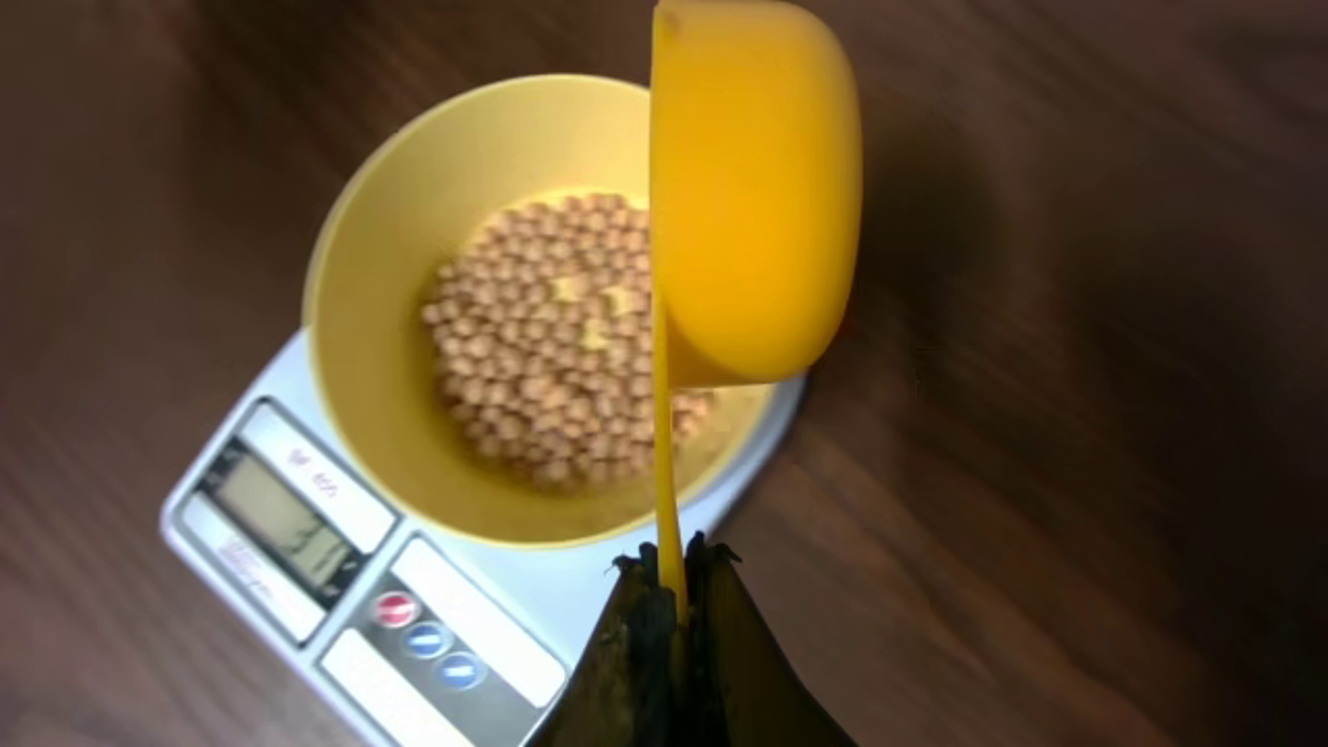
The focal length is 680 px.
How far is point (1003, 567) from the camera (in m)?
0.221
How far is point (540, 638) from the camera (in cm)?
20.6
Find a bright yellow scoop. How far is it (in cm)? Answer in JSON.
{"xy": [752, 187], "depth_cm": 9.5}
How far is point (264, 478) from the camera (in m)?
0.226
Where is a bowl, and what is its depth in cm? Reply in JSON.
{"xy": [384, 229], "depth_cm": 18.2}
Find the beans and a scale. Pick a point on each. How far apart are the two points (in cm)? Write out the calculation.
Beans: pixel (550, 364), depth ≈ 19.4 cm
Scale: pixel (447, 602), depth ≈ 21.2 cm
Difference in the image plane ≈ 8.3 cm
Depth difference = 21.2 - 19.4 = 1.8 cm
Distance = √(difference in the image plane² + depth difference²) = √(8.3² + 1.8²) = 8.5 cm
